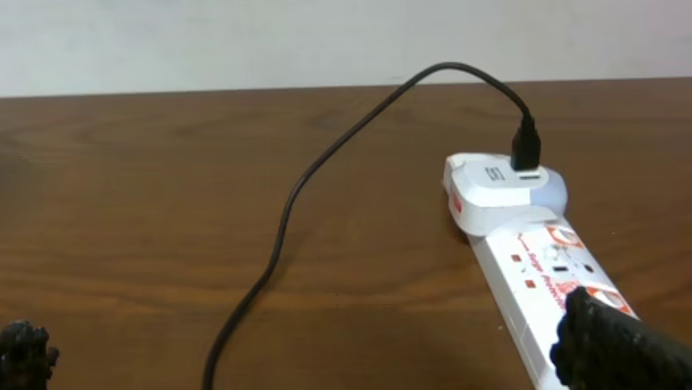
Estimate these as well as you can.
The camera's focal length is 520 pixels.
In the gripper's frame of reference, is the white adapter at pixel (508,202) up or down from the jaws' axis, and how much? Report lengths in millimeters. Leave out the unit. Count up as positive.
-84
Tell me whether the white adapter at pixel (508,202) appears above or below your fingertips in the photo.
Above
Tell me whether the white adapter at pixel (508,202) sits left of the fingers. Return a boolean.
False
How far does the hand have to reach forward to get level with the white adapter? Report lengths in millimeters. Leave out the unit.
214
